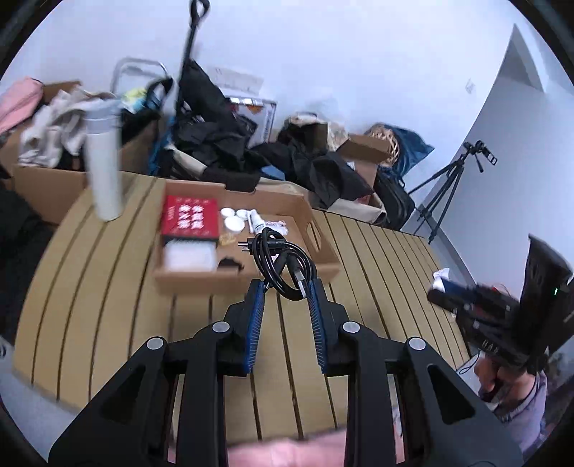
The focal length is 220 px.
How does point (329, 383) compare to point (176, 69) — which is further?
point (176, 69)

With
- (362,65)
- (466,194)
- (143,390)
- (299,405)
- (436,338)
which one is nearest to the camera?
(143,390)

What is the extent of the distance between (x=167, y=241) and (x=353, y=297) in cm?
37.5

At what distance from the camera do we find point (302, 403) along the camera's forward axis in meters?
0.249

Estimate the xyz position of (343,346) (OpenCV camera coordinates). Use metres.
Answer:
(0.021, 0.041, 0.068)

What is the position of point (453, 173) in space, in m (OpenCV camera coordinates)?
(0.976, -0.319, 0.973)

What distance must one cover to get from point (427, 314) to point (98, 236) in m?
0.788

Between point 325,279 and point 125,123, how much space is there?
663mm

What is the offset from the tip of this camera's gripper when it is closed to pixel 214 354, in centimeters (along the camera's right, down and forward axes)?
(-2.3, 0.7, -6.8)

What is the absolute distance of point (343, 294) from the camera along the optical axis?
0.436 meters

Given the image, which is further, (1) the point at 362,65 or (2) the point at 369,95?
(2) the point at 369,95

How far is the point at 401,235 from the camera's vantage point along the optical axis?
731 millimetres

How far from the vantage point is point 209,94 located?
2.078 ft

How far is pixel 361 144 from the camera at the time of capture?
66.0cm

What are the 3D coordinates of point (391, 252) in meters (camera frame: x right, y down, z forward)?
(0.328, 0.070, 0.623)

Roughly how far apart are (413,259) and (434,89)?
0.993 m

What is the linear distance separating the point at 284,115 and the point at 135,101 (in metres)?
0.646

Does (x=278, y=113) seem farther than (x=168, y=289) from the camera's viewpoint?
Yes

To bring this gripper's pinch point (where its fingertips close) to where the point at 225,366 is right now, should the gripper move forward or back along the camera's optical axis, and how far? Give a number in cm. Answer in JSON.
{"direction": "back", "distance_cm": 6.8}

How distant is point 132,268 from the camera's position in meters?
0.300

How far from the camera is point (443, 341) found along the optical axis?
0.424 meters

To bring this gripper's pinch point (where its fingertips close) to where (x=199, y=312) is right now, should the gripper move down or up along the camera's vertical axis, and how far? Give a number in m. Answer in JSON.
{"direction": "down", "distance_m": 0.091}

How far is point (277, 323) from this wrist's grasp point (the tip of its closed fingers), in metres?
0.239

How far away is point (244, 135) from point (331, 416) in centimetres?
96.0

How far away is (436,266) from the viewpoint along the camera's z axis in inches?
26.92

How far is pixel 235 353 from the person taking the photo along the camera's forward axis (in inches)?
2.63

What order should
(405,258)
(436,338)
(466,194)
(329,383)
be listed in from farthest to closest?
1. (466,194)
2. (405,258)
3. (436,338)
4. (329,383)
